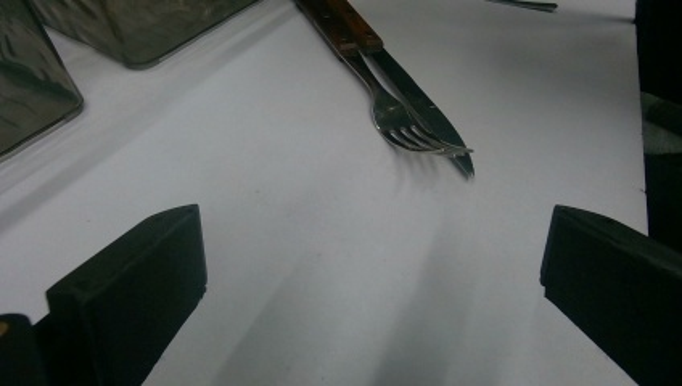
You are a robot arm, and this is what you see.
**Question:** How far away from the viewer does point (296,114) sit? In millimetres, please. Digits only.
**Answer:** 184

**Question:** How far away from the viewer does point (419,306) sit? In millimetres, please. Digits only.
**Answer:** 130

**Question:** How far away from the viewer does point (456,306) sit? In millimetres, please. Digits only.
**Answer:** 132

